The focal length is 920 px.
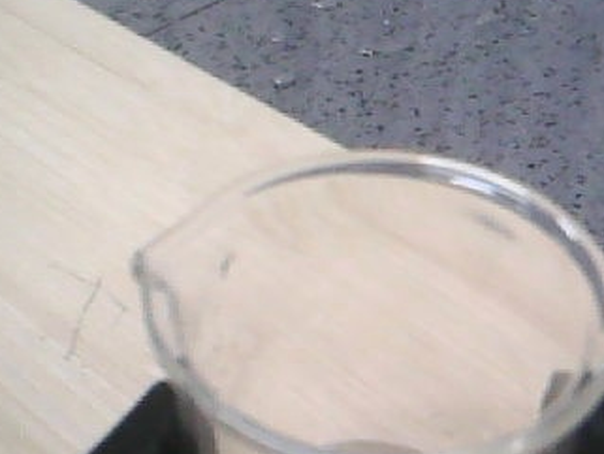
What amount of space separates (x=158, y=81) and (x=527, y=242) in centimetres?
14.3

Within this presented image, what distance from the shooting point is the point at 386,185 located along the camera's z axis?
115mm

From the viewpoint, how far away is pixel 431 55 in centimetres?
28.1

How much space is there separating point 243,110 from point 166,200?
0.121 ft

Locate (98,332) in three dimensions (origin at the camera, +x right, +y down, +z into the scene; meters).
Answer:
(-0.037, 0.019, 0.174)

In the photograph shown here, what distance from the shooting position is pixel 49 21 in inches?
10.20

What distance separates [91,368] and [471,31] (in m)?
0.179

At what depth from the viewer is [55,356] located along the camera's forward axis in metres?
0.170

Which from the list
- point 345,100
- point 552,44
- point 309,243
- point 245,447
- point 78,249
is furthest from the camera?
point 552,44

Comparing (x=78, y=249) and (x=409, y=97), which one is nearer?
(x=78, y=249)

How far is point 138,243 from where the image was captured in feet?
0.629

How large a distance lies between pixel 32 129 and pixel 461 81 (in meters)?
0.122

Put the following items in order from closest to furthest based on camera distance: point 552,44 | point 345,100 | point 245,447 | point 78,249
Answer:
point 245,447, point 78,249, point 345,100, point 552,44

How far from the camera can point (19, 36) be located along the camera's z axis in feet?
0.830

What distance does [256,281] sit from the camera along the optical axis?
11.7 centimetres

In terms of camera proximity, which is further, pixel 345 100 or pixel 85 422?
pixel 345 100

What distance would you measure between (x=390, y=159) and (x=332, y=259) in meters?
0.016

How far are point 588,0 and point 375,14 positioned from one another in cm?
7.6

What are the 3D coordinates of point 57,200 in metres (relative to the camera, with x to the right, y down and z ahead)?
(-0.052, -0.006, 0.202)

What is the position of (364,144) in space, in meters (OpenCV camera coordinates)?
(0.017, -0.022, 0.247)

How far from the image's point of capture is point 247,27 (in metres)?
0.293

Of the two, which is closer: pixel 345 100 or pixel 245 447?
pixel 245 447

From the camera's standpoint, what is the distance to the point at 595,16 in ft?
0.993
